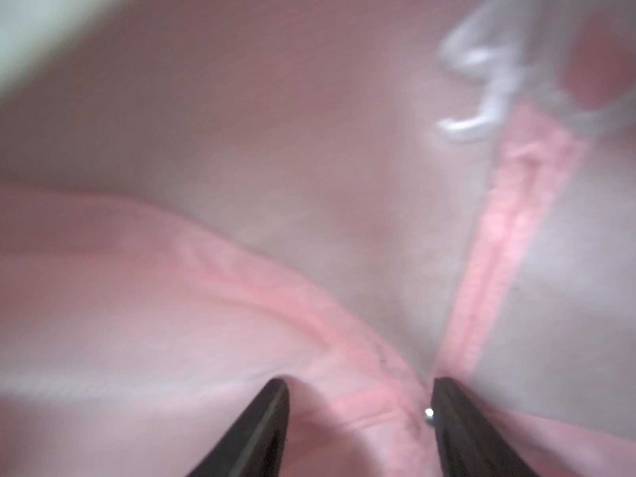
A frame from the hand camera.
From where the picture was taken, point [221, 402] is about 0.10 metres away.
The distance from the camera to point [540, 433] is 0.08 metres.
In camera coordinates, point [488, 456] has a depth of 0.06 metres.
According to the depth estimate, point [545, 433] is 0.08 metres from the camera.
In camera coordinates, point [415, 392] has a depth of 0.09 metres.
